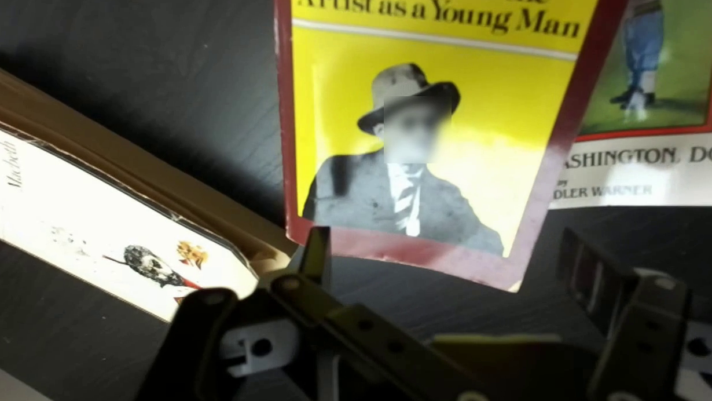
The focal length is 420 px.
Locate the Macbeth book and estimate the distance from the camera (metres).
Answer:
(101,226), 0.221 metres

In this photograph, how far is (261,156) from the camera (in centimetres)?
20.2

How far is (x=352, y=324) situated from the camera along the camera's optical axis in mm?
92

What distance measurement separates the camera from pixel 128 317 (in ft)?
0.987

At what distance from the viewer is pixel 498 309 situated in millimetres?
228

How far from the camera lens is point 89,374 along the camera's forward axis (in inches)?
14.13

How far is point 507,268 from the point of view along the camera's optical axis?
163 mm

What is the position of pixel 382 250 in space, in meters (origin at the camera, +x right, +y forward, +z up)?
(0.011, 0.174, -0.020)

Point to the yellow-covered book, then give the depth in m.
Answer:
(436, 145), 0.148 m

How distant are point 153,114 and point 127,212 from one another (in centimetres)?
4.9

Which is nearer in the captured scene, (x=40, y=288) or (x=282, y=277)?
(x=282, y=277)

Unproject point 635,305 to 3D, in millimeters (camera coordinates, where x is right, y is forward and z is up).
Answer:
(65, 98, -24)

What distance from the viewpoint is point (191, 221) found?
20.0cm

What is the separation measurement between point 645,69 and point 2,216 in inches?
12.27

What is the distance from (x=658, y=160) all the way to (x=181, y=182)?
203 mm

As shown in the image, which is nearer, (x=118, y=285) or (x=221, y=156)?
(x=221, y=156)

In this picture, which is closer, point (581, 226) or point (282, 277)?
point (282, 277)

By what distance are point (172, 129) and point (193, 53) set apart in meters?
0.042

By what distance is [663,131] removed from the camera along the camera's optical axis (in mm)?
146
